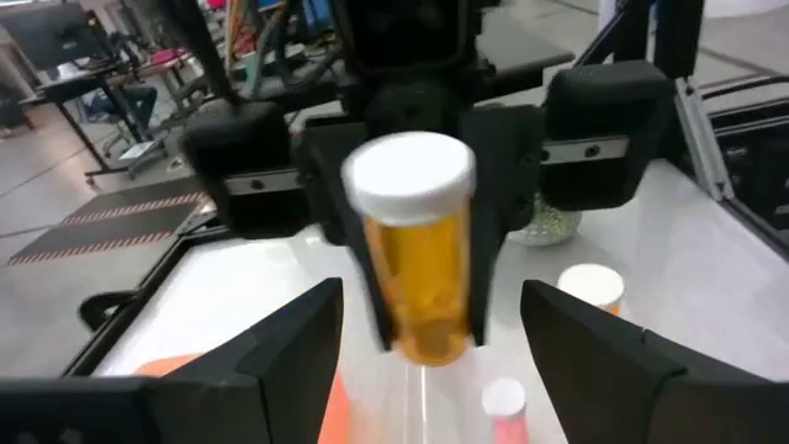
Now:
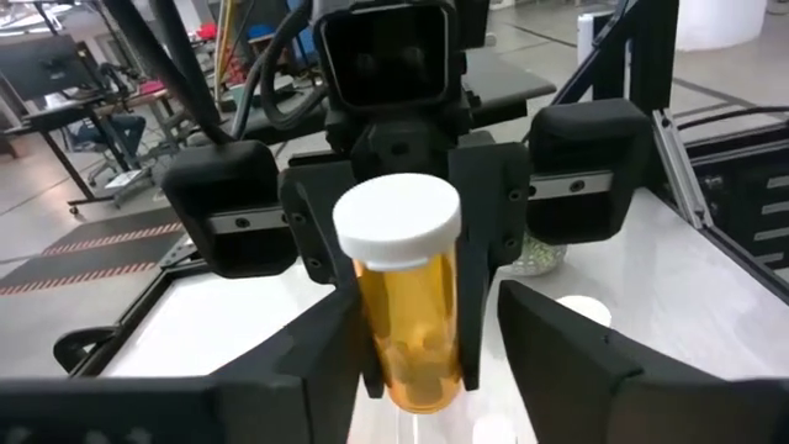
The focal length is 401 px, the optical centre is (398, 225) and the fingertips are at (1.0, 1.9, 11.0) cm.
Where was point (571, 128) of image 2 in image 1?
[589, 91]
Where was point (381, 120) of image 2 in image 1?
[395, 82]
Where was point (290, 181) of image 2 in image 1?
[304, 142]
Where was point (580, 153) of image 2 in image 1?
[596, 118]
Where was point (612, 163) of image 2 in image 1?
[629, 128]
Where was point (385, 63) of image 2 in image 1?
[399, 22]
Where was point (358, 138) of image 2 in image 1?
[371, 101]
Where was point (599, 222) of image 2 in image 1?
[613, 189]
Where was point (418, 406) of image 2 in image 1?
[427, 359]
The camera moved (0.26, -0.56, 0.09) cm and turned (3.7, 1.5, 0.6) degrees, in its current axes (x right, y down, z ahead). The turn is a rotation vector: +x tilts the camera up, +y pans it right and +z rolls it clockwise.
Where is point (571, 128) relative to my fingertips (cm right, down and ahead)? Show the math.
In image 1: (589, 91)
Lens distortion: small
Without the rotation = (589, 91) rotated by (-3.7, -1.5, -0.6) degrees = (572, 119)
Shift in y = 119 - 128 = -9 px, too small to triangulate
Estimated depth ≈ 14.8 cm
Right of the camera = (x - centre x) × depth / focal length = (571 - 398) × 14.8 / 401 = 6.4 cm
Down from the camera = (y - centre y) × depth / focal length = (128 - 225) × 14.8 / 401 = -3.6 cm
Offset = (right, down, depth) - fingertips = (6.4, -3.6, 14.8) - (1.0, 1.9, 11.0) = (5.4, -5.5, 3.8) cm
Between the fingers? no
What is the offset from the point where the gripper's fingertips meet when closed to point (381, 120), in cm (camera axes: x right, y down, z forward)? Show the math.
In image 1: (395, 82)
Lens distortion: small
Without the rotation = (395, 82) rotated by (-3.7, -1.5, -0.6) degrees = (383, 111)
Shift in y = 111 - 120 = -9 px, too small to triangulate
Estimated depth ≈ 16.8 cm
Right of the camera = (x - centre x) × depth / focal length = (381 - 398) × 16.8 / 401 = -0.7 cm
Down from the camera = (y - centre y) × depth / focal length = (120 - 225) × 16.8 / 401 = -4.4 cm
Offset = (right, down, depth) - fingertips = (-0.7, -4.4, 16.8) - (1.0, 1.9, 11.0) = (-1.7, -6.3, 5.8) cm
Between the fingers? no
